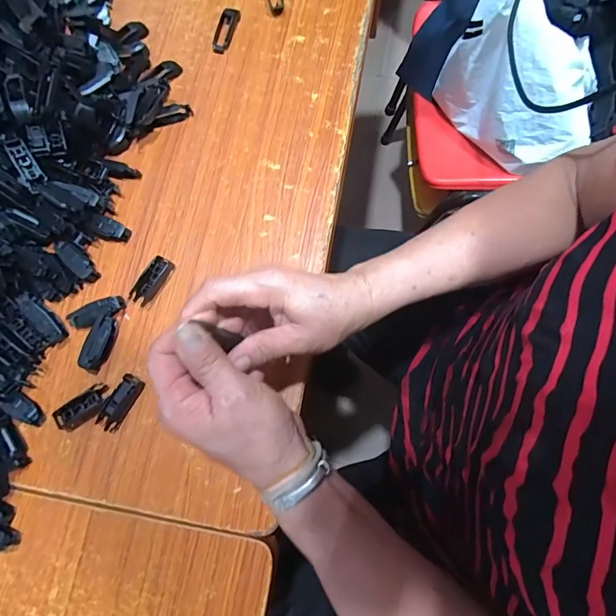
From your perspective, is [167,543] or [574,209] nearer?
[574,209]

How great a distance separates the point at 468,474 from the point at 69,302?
0.388 metres

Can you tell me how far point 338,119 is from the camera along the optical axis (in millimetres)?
417

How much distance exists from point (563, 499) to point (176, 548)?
0.298 m

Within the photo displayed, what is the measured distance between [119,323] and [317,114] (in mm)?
287

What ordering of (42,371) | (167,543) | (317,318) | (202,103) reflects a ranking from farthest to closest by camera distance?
(202,103) → (42,371) → (167,543) → (317,318)

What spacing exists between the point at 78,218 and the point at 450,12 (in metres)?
0.624

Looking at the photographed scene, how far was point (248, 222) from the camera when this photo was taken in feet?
1.333

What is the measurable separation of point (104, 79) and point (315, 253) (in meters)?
0.282

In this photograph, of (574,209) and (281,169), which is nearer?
(574,209)

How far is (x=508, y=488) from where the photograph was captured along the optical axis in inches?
9.65

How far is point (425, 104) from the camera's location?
0.613 metres

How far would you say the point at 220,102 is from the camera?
17.20 inches

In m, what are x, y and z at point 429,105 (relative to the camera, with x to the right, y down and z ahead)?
(0.188, -0.315, 0.611)

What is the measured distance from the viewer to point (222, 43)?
1.455ft

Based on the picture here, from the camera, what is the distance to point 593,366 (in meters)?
0.224

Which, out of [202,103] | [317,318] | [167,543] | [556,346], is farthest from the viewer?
[202,103]

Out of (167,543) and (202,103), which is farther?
(202,103)

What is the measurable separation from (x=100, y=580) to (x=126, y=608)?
0.100 feet

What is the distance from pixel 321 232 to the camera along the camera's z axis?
39.6cm

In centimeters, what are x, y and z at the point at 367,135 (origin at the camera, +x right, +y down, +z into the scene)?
(15.5, -45.2, 104.0)

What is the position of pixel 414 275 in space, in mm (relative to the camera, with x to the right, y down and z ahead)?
(84, -26, 316)

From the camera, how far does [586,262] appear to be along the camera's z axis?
0.801 feet
